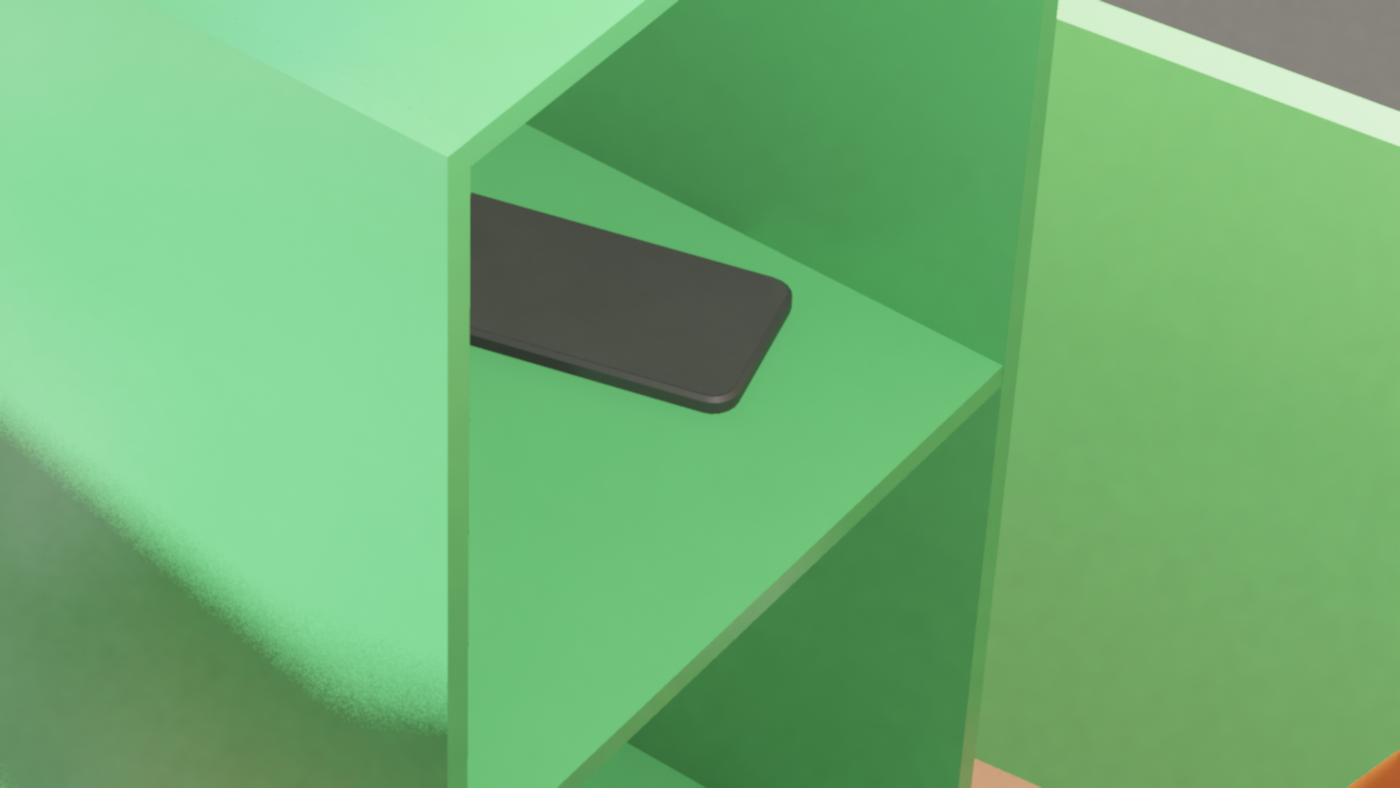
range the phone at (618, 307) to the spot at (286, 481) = 0.28 metres
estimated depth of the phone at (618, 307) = 1.61 metres
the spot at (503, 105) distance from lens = 1.24 metres
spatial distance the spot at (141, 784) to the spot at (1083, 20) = 0.61 metres
